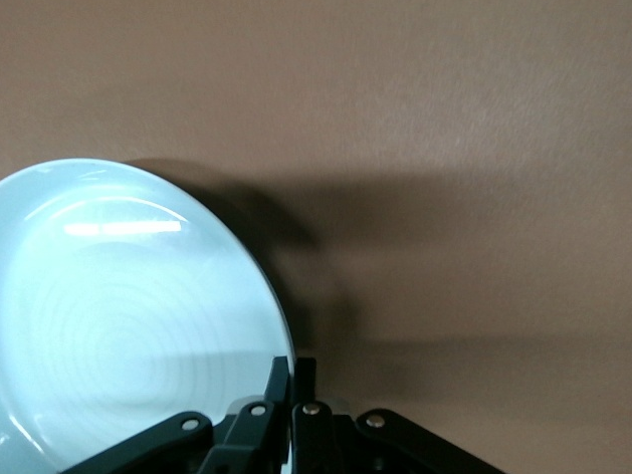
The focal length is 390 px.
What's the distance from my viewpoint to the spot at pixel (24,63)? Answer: 17.4 centimeters
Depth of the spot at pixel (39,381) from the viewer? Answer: 19.4 centimeters
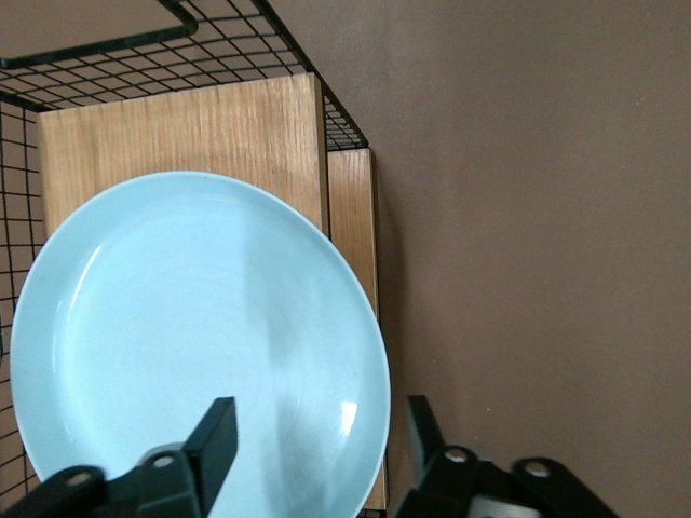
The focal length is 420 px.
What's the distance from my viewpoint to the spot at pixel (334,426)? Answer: 17.8 centimeters
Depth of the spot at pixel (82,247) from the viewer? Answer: 19.3 centimeters
